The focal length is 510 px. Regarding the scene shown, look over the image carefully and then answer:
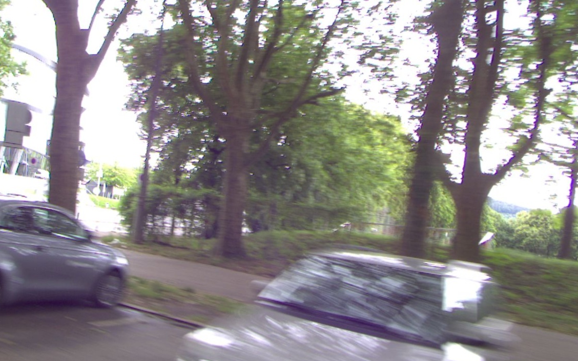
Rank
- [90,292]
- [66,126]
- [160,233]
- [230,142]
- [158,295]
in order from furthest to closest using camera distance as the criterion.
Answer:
[160,233] > [230,142] > [66,126] > [158,295] > [90,292]

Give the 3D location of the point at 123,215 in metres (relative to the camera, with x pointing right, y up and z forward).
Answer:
(-6.82, -1.39, 20.11)

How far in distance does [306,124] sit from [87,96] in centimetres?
1447

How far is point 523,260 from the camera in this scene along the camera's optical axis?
18017 millimetres

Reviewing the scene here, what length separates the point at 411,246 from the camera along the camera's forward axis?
692 cm

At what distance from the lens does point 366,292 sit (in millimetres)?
4795

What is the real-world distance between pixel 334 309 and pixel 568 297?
42.8 ft

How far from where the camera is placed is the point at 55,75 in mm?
9832

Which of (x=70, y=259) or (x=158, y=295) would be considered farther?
(x=158, y=295)

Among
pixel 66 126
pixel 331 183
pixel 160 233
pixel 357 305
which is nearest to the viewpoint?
pixel 357 305

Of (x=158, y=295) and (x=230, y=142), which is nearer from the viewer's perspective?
(x=158, y=295)

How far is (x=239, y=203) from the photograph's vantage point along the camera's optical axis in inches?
640

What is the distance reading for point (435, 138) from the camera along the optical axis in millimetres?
6886

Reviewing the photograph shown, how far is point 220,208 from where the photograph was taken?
17800mm

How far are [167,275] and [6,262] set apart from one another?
6.41 meters

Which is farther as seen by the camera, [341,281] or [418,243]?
[418,243]

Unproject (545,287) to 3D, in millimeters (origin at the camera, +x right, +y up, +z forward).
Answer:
(7480, -3086, 15963)

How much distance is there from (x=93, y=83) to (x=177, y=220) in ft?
28.3

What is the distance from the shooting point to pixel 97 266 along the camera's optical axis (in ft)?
24.1

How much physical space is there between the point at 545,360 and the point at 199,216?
1214 cm

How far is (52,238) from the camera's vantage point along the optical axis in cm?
662

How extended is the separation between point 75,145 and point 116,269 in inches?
128

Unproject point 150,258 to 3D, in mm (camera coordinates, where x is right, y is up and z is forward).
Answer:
(-4220, -2282, 14869)
